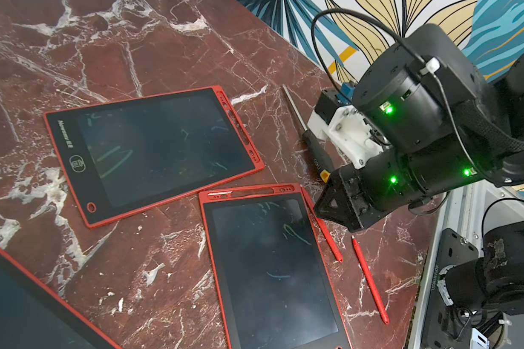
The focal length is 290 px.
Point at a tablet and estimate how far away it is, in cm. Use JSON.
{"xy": [286, 336], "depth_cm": 32.6}
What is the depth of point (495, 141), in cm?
19.9
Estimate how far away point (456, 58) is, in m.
0.196
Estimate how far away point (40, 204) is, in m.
0.292
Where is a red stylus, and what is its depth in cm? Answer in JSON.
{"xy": [357, 248], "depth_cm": 40.9}
